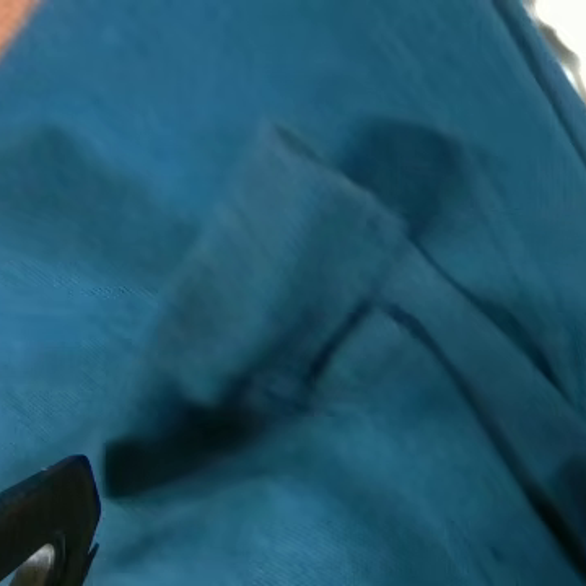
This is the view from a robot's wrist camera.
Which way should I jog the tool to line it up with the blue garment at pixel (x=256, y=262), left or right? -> left
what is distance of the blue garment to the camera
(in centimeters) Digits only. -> 13.2
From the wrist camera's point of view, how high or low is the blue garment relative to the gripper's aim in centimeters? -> 2.3 up
